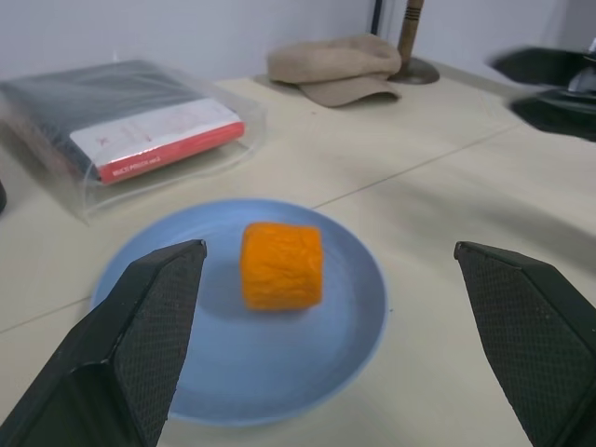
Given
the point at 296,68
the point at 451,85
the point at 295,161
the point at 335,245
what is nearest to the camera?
the point at 335,245

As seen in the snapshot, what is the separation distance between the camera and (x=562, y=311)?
64 mm

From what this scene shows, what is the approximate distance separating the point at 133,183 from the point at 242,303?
0.642ft

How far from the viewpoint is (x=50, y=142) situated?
0.35 metres

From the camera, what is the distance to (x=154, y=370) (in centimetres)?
6.9

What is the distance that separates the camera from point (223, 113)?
0.41m

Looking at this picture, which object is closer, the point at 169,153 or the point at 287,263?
the point at 287,263

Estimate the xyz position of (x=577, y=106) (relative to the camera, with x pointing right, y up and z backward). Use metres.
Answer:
(0.178, 0.075, -0.233)

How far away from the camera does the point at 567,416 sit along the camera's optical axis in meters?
0.06

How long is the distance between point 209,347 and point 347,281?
0.11 m

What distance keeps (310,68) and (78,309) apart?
0.47m

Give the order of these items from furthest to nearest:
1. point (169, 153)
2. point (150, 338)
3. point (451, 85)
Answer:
point (451, 85) → point (169, 153) → point (150, 338)

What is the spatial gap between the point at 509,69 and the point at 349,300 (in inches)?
8.28

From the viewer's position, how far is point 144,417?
0.07 m

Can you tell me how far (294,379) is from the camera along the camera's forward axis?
0.21 metres

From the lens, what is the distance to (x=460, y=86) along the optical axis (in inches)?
28.08

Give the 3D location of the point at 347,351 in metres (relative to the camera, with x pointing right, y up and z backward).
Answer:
(0.030, -0.078, -0.226)

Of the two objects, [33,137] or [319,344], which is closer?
[319,344]

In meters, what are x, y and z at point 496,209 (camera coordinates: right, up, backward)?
(0.198, 0.015, -0.369)

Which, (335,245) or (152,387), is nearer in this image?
(152,387)

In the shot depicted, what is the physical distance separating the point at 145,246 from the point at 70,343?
0.23m

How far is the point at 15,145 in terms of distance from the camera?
0.43 meters

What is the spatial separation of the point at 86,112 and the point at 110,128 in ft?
0.14
